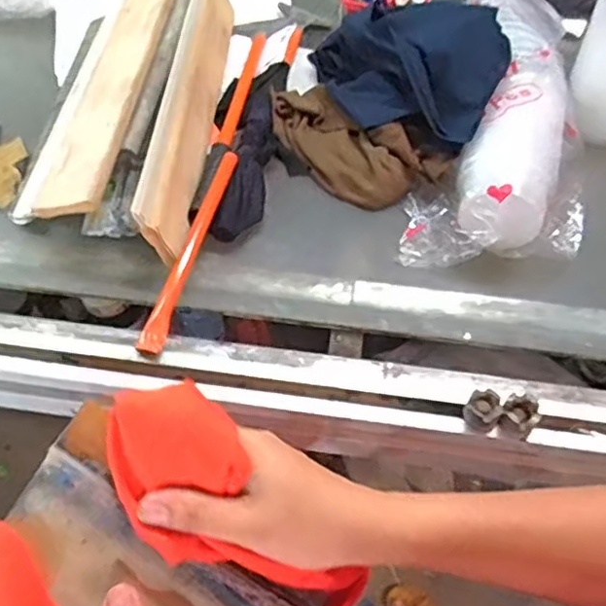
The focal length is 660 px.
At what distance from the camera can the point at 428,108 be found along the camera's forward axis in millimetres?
849

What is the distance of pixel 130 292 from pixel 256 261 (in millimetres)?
157

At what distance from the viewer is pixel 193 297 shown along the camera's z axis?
31.39 inches

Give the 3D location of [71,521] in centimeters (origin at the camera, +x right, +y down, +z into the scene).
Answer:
(-13.2, 12.4, 37.7)

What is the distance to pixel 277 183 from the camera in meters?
0.88

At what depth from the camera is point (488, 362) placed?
0.79 meters

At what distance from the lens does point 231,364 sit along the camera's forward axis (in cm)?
72.9

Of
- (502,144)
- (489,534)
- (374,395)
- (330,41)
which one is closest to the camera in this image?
(489,534)

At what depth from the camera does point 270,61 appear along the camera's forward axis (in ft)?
3.18

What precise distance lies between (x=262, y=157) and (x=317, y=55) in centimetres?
22.7

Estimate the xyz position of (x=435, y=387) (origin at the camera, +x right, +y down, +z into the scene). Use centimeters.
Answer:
(14.5, 9.2, 73.4)

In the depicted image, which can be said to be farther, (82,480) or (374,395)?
(374,395)

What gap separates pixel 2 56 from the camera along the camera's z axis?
3.307ft

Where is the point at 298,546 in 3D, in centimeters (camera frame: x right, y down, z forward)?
(-0.3, 13.2, 36.4)

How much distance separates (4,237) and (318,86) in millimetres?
477

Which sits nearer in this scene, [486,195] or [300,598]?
[300,598]

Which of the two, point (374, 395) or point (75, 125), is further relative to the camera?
point (75, 125)

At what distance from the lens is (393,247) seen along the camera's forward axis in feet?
2.74

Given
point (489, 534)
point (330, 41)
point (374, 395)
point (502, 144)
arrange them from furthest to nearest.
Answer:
1. point (330, 41)
2. point (502, 144)
3. point (374, 395)
4. point (489, 534)

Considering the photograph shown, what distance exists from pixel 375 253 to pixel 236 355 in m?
0.22

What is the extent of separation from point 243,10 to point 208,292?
0.54 metres

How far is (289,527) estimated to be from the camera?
0.36 meters

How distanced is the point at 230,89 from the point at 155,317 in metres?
0.41
